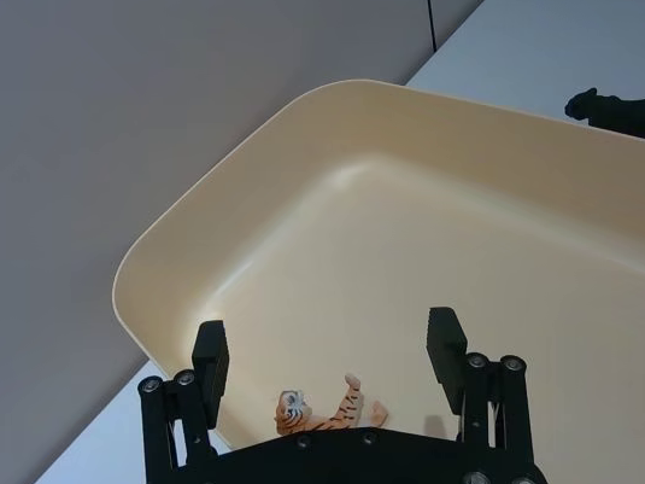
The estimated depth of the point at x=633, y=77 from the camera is 0.415m.
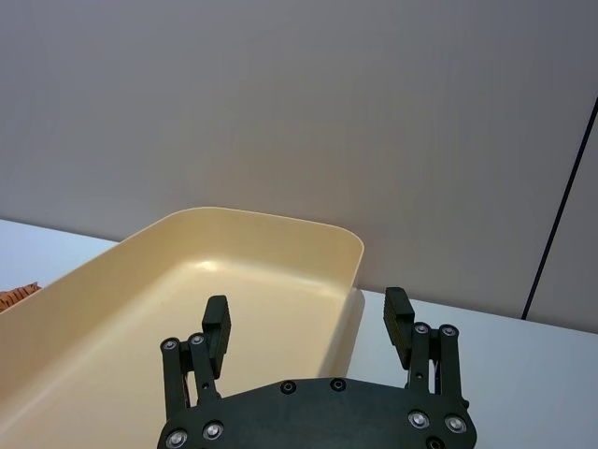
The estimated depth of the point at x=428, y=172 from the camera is 0.379m.
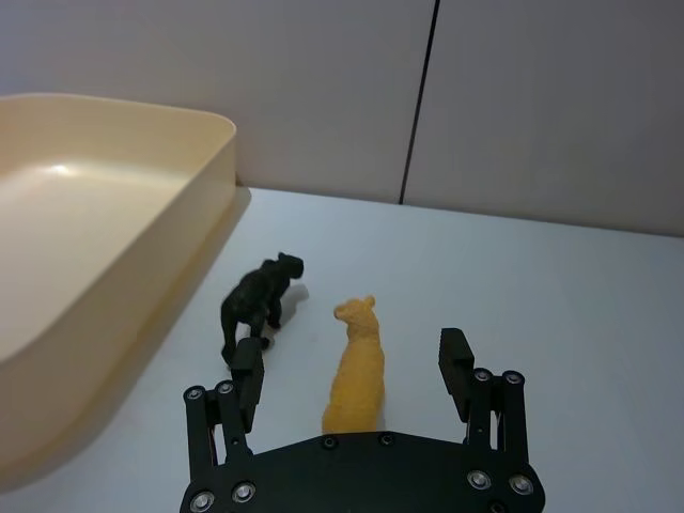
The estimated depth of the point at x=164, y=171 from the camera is 0.462m.
